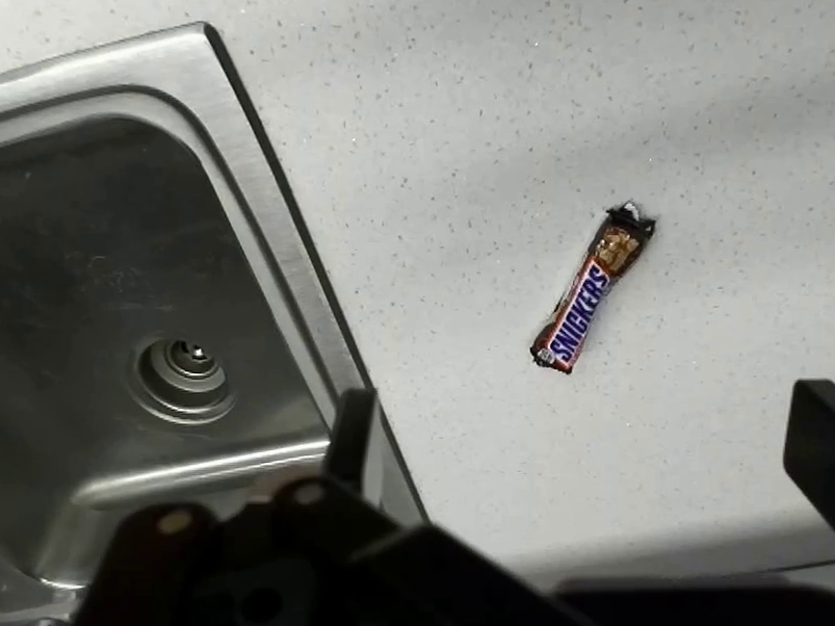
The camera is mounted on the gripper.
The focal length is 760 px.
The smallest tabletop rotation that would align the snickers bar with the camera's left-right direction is 66°.
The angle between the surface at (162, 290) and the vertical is 88°.
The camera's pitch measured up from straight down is 34°.
